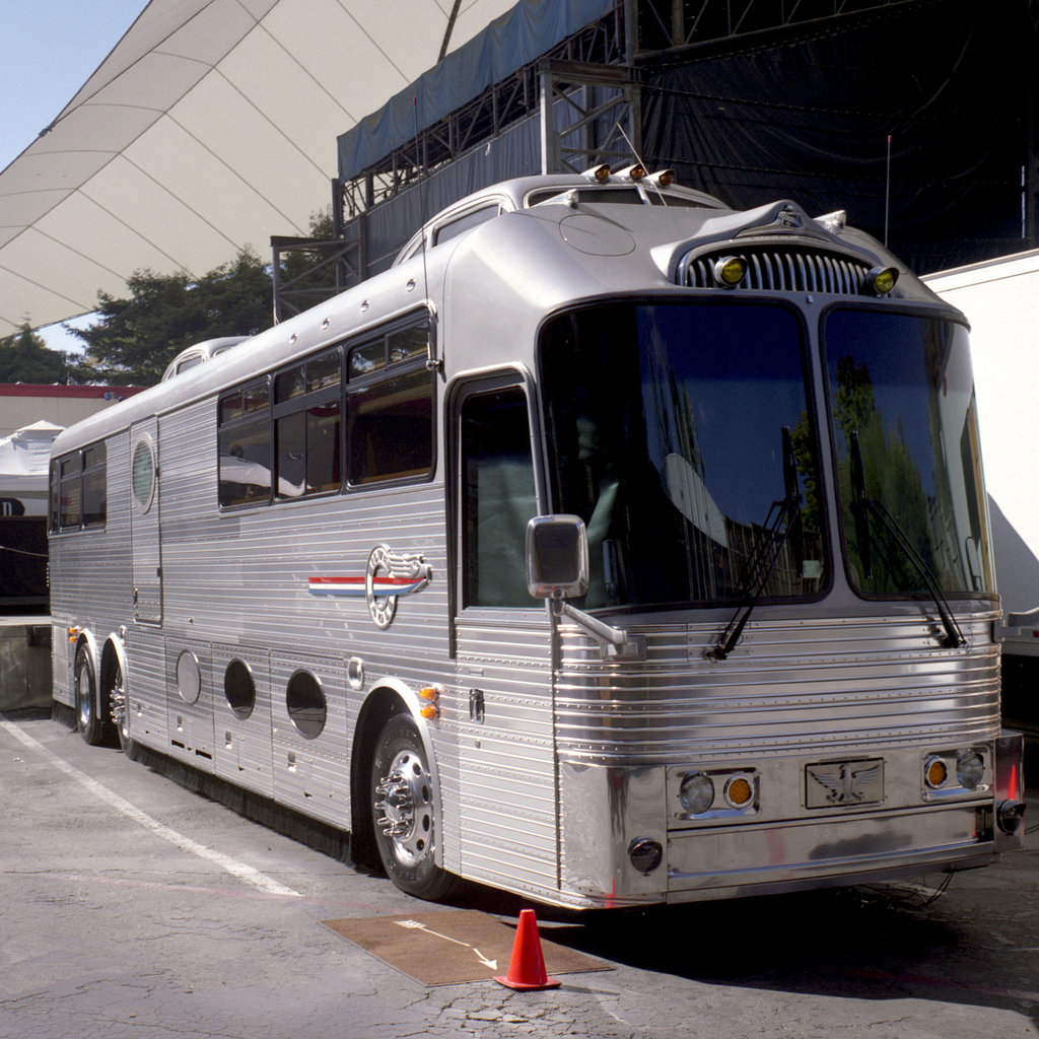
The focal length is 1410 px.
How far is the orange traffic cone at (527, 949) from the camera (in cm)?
536.3
